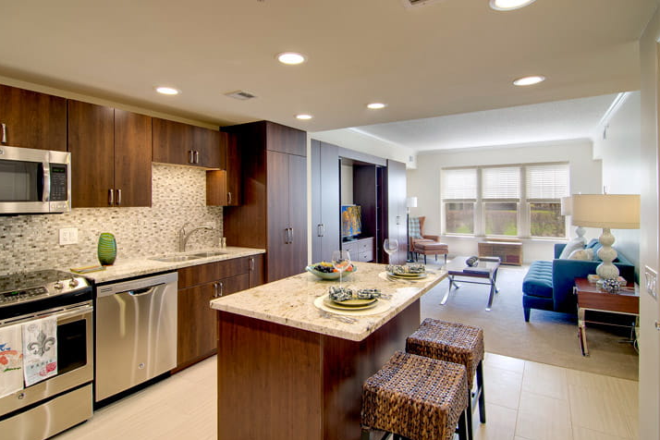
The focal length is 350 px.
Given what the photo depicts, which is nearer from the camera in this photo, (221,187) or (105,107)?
(105,107)

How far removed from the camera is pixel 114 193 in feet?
9.23

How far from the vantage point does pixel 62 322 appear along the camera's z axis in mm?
2182

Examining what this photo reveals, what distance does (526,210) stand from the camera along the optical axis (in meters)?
7.89

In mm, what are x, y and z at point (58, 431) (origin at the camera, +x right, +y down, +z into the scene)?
(-1685, 1312, 2176)

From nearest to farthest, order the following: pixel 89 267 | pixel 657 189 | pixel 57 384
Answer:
pixel 657 189
pixel 57 384
pixel 89 267

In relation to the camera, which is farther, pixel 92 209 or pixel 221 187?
pixel 221 187

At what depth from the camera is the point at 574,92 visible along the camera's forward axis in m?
2.89

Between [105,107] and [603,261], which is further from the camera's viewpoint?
[603,261]

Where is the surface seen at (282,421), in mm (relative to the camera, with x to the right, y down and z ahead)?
(-224, 946, 1649)

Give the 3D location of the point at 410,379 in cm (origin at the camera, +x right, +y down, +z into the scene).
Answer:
(38, 74, 163)

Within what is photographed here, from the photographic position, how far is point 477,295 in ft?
17.2

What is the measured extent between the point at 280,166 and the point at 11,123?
7.44 ft

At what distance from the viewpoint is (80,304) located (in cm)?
228

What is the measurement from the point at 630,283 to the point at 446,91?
104 inches

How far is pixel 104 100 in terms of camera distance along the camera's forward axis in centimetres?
300

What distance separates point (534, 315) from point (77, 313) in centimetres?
473

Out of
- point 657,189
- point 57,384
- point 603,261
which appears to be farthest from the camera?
point 603,261

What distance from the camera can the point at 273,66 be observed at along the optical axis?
228cm

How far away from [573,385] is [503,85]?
2.38 metres

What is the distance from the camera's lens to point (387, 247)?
95.8 inches

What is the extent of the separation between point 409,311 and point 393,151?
5.42 m

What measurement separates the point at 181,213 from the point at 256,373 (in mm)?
2401
